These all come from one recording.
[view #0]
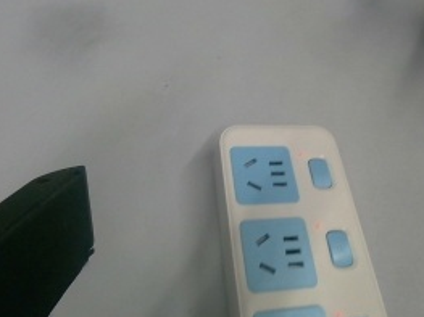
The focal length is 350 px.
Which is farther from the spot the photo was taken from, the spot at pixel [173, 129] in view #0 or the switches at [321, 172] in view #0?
spot at pixel [173, 129] in view #0
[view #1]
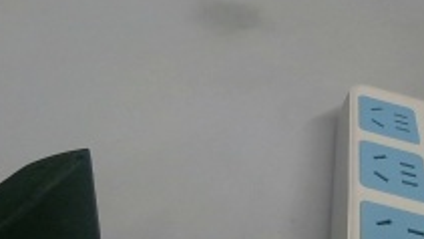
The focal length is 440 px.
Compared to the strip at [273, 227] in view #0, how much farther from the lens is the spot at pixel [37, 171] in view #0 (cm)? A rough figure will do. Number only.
3
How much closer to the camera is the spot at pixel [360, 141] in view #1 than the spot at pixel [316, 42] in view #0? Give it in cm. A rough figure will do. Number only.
7
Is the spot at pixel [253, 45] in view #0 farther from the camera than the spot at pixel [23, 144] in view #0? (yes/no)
Yes
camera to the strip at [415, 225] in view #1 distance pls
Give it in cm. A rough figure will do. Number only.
17
